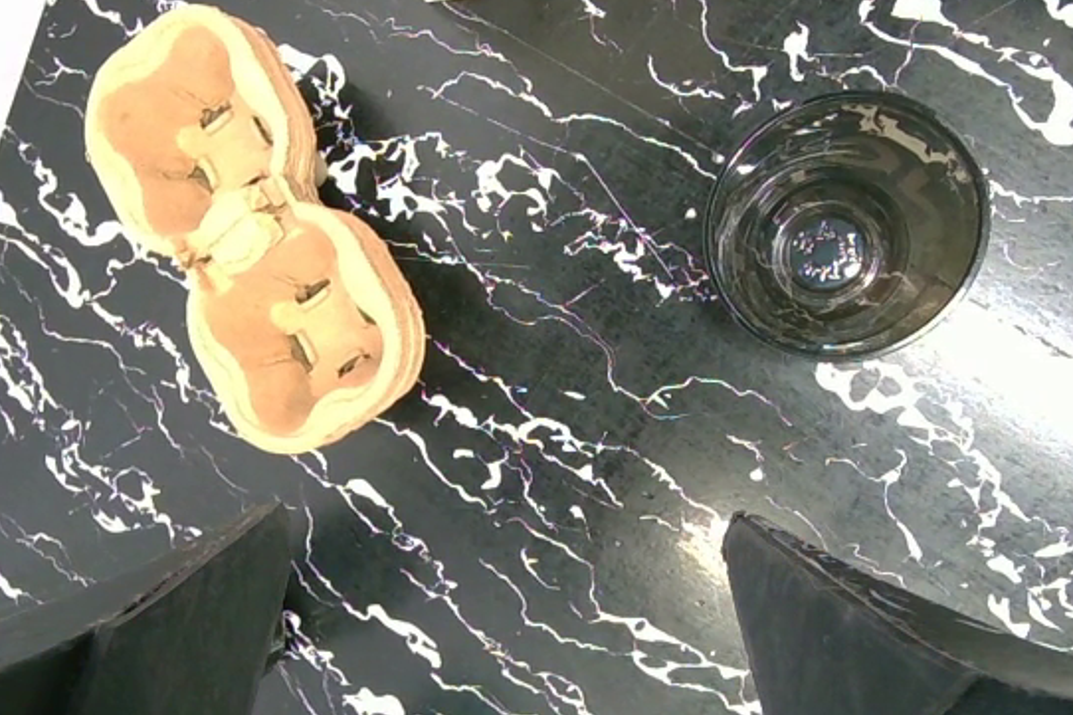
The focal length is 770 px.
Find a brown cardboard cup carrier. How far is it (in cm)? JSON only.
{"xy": [303, 313], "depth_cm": 40.5}
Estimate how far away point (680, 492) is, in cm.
37.7
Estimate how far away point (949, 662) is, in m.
0.078
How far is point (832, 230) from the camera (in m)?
0.340
